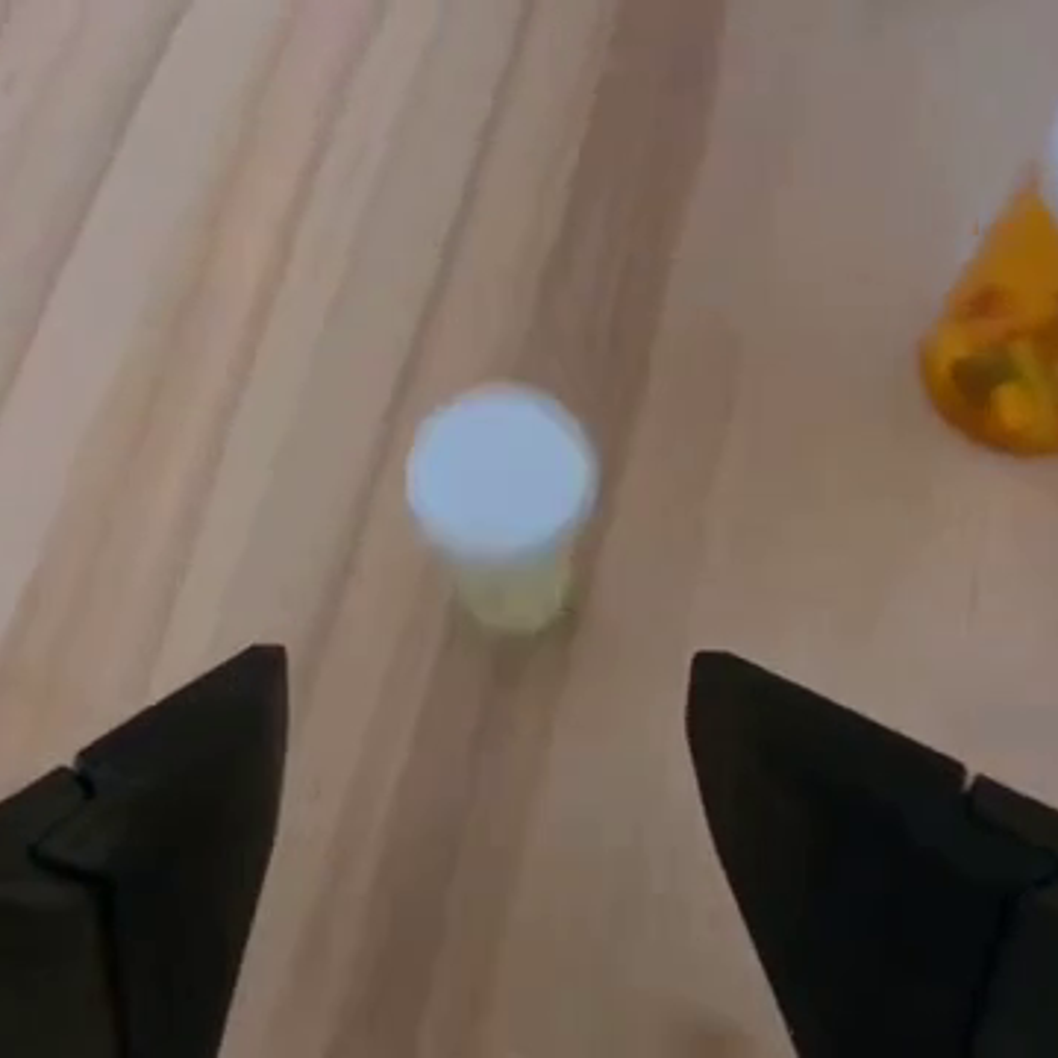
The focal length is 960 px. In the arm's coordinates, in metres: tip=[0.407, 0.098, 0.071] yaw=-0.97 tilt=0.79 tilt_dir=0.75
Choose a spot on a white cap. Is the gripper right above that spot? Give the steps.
White cap: at (501, 486)
Where the gripper would land: (538, 807)
Gap right in the image: about 0.000 m
Gap up in the image: about 0.037 m
Image right, in the arm's axes = (cos(yaw), sin(yaw)) = (cos(-0.97), sin(-0.97)) = (0.565, -0.825)
Image up, in the arm's axes = (-sin(yaw), cos(yaw)) = (0.825, 0.565)
Move = gap right * image right + gap up * image up = 0.000 * (0.565, -0.825) + 0.037 * (0.825, 0.565) = (0.031, 0.021) m
New position = tip + move = (0.407, 0.098) + (0.031, 0.021) = (0.438, 0.119) m
Length of the move = sqrt(0.031^2 + 0.021^2) = 0.037 m
Lined up (within 0.02 m)? 0.037 >= 0.02, so no
